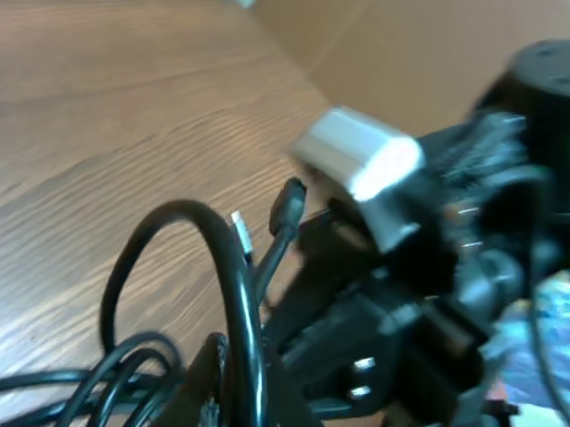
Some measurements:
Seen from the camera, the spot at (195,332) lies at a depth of 42 centimetres.
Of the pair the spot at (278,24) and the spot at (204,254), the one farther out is the spot at (278,24).
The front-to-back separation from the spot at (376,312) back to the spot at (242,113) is 53 centimetres.
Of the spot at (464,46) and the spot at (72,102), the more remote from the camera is the spot at (464,46).
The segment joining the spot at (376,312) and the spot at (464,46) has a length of 76 centimetres.
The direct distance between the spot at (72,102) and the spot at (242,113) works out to 29 centimetres.
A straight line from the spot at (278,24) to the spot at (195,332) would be 74 centimetres long.
